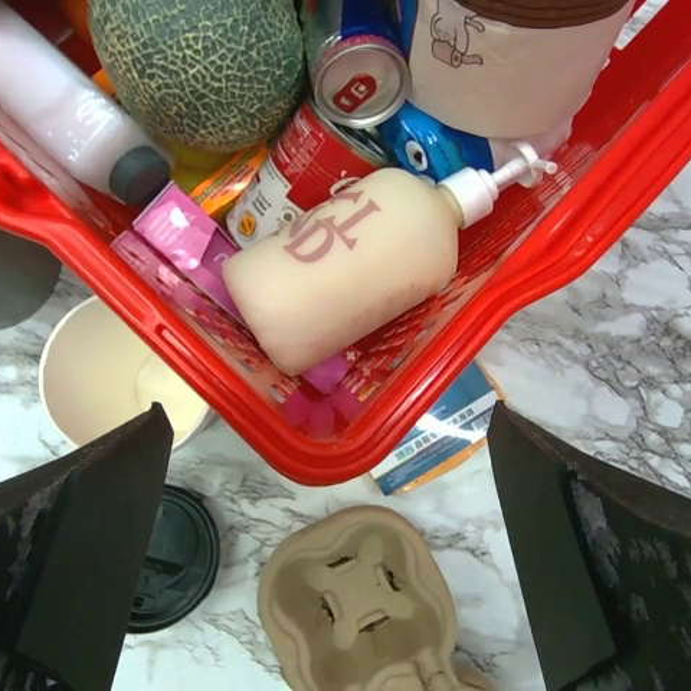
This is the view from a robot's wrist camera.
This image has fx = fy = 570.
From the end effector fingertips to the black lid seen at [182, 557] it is 27.8 cm.
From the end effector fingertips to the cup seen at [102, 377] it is 23.4 cm.
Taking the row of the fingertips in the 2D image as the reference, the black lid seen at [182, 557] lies below it.
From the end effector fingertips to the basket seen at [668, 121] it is 15.3 cm.
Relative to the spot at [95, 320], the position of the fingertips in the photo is lower.
